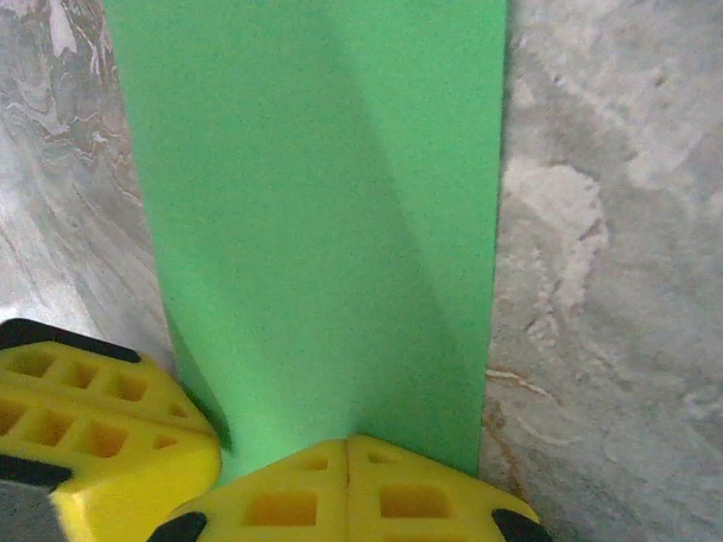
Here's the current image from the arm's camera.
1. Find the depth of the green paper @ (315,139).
3 in
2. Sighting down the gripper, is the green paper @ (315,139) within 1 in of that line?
No
